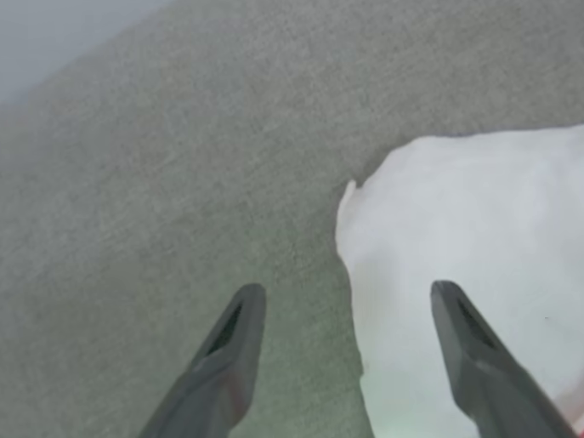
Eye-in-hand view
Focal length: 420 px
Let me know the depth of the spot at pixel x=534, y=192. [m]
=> ~0.144 m
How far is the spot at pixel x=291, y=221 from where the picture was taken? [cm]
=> ~16.8 cm
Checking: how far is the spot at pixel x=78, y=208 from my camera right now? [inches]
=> ~7.8 in
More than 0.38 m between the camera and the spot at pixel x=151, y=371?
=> Nope
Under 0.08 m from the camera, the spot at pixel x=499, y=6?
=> Nope
